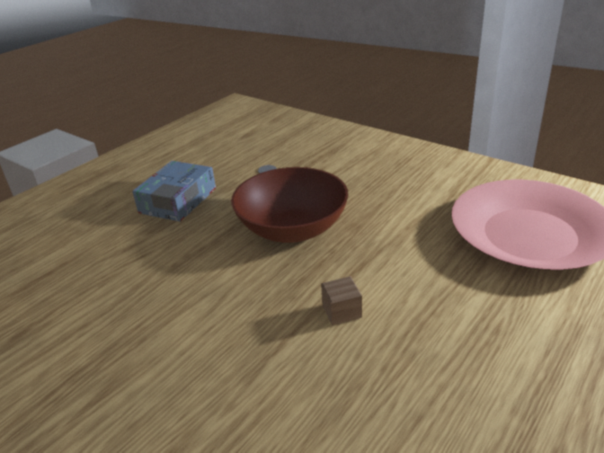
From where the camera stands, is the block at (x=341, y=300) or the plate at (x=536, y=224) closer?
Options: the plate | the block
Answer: the block
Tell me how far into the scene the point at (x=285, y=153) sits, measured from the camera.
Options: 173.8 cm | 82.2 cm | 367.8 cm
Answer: 82.2 cm
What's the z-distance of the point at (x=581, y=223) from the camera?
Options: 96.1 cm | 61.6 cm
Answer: 61.6 cm
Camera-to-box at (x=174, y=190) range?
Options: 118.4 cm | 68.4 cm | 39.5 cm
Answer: 68.4 cm
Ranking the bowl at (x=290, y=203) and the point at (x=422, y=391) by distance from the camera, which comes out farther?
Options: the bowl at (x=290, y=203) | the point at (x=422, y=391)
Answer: the bowl at (x=290, y=203)
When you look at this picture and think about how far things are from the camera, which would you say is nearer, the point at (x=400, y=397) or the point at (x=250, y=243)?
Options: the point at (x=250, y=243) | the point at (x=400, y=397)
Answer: the point at (x=400, y=397)
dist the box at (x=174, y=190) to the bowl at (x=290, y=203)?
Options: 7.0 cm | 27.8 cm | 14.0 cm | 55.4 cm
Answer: 14.0 cm
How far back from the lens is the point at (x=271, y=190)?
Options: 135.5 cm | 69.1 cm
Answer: 69.1 cm
